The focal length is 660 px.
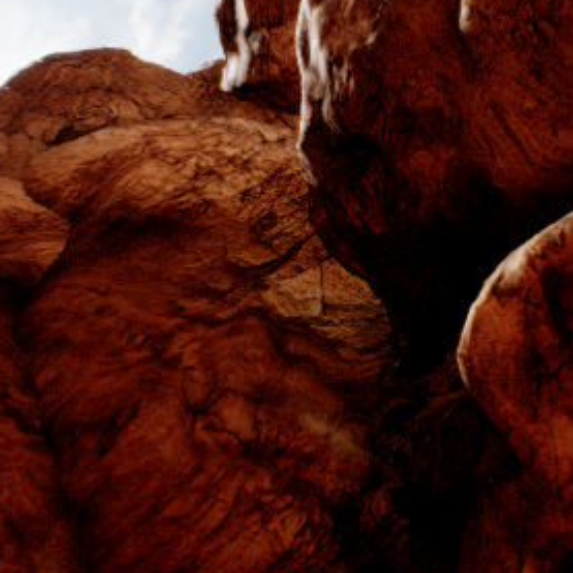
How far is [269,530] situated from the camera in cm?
1387

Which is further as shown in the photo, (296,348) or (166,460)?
(296,348)

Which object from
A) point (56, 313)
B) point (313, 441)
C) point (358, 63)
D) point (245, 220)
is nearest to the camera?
point (358, 63)

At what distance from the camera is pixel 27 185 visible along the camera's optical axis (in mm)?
19252

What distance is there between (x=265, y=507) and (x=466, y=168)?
8.16m

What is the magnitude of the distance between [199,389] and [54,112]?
602 inches

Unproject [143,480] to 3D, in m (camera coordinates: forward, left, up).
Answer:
(14.32, 2.81, -3.81)

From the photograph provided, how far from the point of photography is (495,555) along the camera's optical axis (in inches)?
359

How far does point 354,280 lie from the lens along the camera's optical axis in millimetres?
18516

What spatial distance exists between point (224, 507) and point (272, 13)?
19.4m

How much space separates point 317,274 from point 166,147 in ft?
19.4

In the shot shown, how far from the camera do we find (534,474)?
8.20 m

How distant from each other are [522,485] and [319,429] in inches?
275

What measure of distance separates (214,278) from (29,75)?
58.2ft

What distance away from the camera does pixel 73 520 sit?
1459cm

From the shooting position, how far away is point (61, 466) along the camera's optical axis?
14809 millimetres

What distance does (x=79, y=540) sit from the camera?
47.7 feet

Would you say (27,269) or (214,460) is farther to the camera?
(27,269)

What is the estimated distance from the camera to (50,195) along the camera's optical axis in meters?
18.8

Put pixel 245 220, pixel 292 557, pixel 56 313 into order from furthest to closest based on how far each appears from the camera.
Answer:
pixel 245 220
pixel 56 313
pixel 292 557

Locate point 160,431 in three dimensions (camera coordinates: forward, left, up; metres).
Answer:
(14.55, 2.55, -2.89)

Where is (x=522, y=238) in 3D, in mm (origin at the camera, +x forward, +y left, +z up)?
(10173, -3746, 781)

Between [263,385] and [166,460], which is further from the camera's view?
[263,385]
